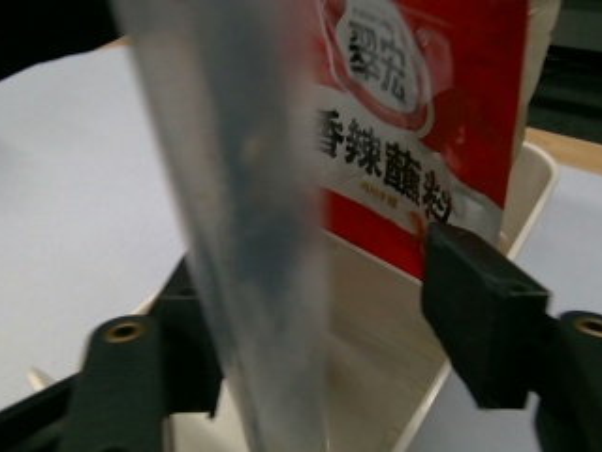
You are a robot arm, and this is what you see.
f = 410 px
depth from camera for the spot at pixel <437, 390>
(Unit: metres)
about 0.132 metres
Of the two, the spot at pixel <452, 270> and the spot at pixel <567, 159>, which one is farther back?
the spot at pixel <567, 159>
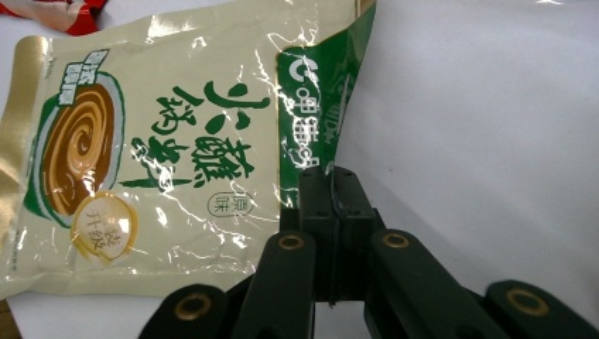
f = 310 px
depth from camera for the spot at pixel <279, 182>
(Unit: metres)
about 0.115 metres
